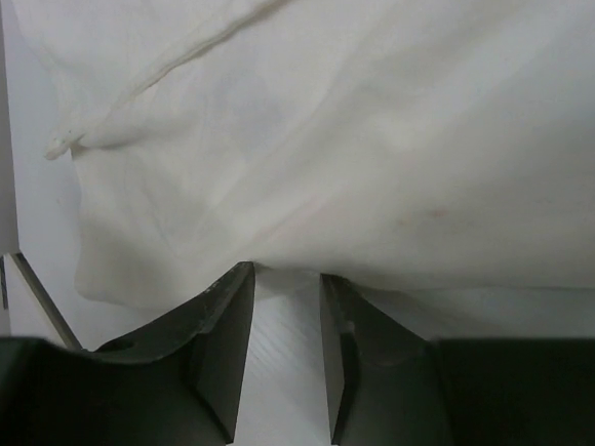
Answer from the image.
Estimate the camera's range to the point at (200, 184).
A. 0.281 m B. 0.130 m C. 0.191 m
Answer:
C
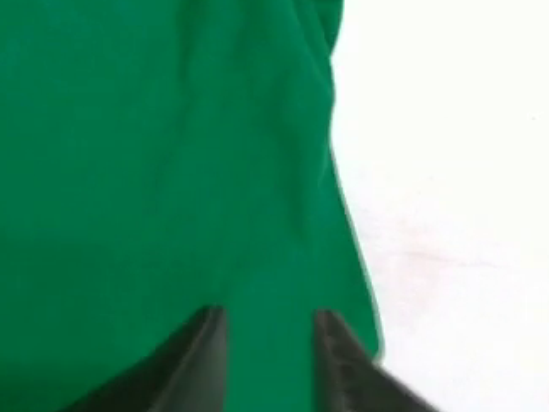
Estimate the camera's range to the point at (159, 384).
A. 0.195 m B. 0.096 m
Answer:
B
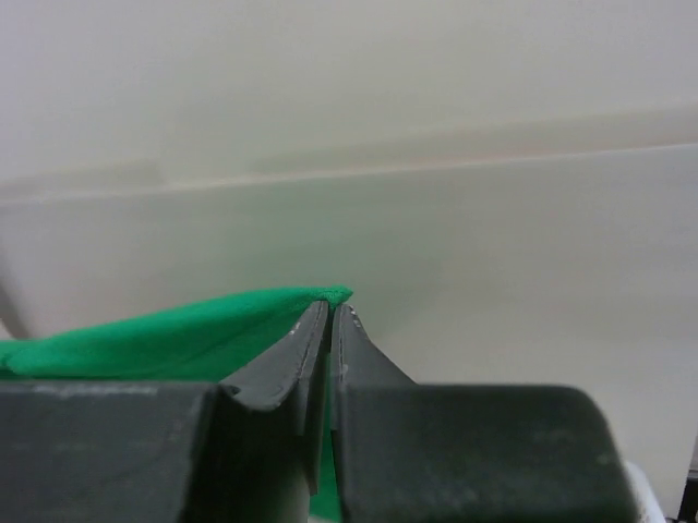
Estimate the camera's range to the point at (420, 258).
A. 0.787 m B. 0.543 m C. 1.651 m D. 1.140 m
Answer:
B
